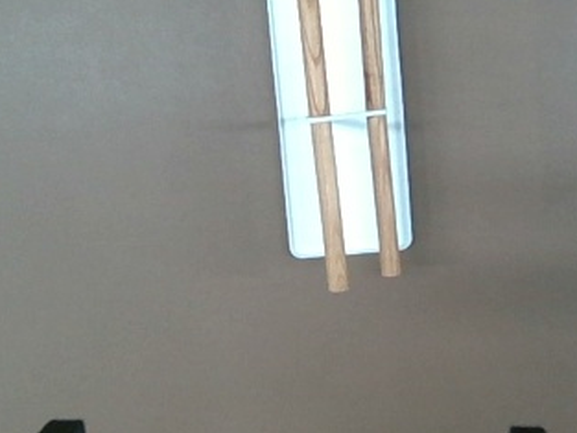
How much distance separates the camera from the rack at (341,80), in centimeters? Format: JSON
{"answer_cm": 59.3}

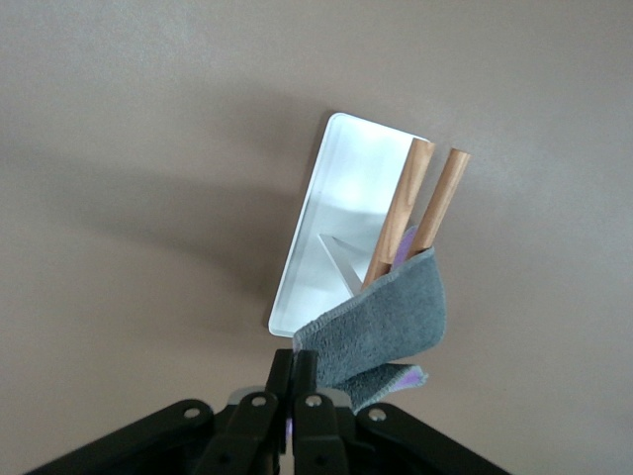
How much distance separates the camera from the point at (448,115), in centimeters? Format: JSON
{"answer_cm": 37.0}

